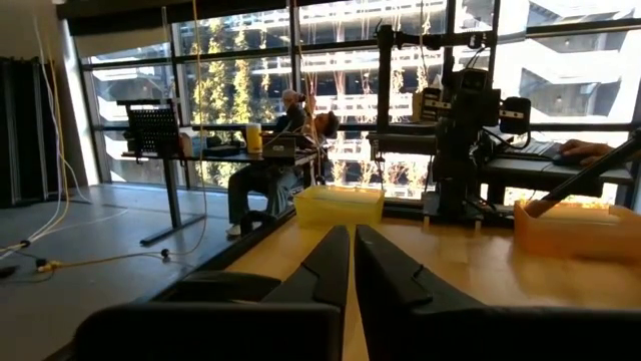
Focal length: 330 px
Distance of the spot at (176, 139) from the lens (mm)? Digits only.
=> 2296
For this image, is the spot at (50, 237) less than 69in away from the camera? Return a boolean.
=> False
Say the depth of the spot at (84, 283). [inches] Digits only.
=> 82.9
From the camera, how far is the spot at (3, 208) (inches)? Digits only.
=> 145.3
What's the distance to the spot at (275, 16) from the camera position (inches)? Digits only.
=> 132.6
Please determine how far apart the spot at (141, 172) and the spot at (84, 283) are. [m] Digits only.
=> 2.422
